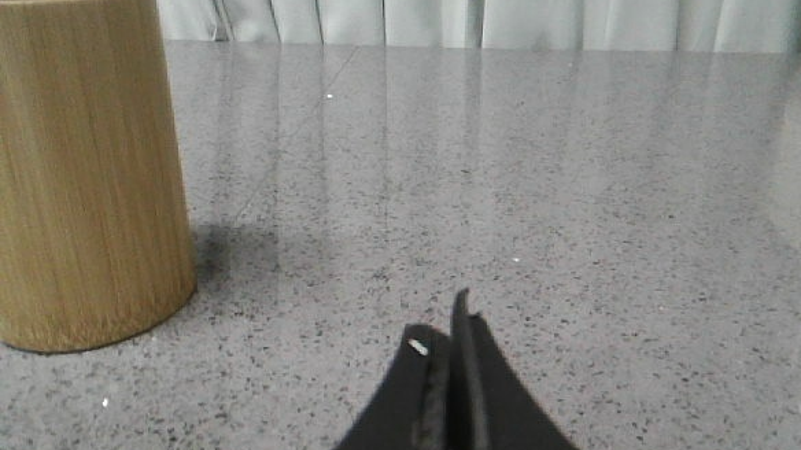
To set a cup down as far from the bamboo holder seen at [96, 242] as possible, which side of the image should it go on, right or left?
Right.
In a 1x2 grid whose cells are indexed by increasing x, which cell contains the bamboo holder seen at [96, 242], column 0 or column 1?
Column 0.
